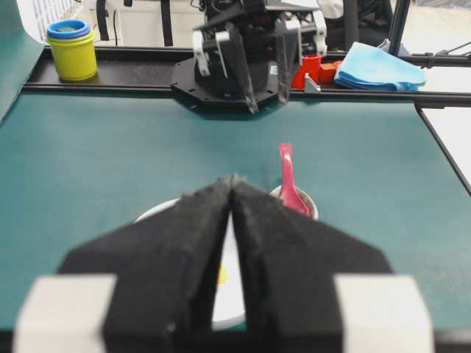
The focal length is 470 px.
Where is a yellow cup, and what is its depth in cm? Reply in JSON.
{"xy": [71, 48], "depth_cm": 75.3}
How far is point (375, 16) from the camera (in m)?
1.759
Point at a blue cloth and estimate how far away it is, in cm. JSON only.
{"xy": [379, 66], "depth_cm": 82.6}
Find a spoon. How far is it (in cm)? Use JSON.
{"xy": [288, 179], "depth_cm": 51.6}
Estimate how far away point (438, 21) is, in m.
3.579
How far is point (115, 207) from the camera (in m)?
0.530
